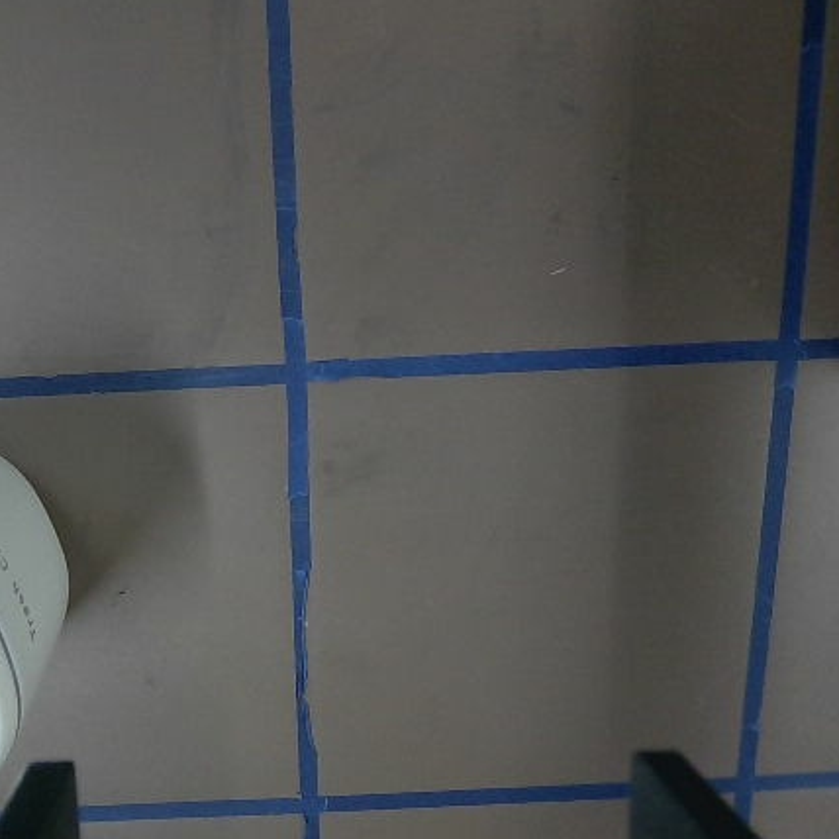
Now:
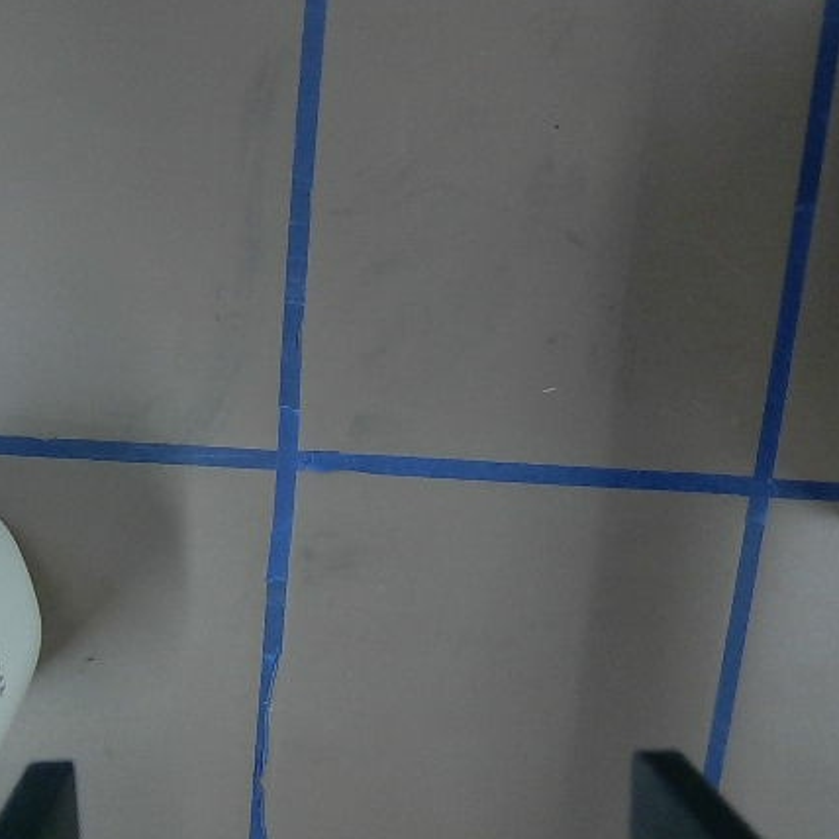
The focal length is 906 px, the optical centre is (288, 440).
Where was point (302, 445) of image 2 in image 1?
[310, 356]
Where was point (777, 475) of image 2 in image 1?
[803, 335]
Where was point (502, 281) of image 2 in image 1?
[499, 162]
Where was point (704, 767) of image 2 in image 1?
[750, 641]
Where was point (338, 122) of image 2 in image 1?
[310, 12]
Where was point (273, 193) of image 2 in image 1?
[251, 95]
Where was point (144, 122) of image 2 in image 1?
[109, 35]
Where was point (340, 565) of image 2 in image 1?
[360, 474]
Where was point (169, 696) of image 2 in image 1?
[204, 622]
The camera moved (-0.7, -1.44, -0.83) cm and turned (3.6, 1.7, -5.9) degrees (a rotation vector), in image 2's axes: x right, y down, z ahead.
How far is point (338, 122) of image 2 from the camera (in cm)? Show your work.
In image 1: (310, 12)
Lens distortion: small
With the camera's turn undone = (310, 12) rotated by (-3.6, -1.7, 5.9) degrees = (323, 83)
Shift in y = 83 - 122 = -39 px
Pixels from centre = 83 - 440 = -357 px
Depth = (focal length * move down - pixels from centre * move ahead) / shift = (906 * (-1.44) - (-357) * (-0.83)) / (-39) = (-1304.64 - 296.31) / (-39) = -1600.95 / (-39) = 41.1 cm
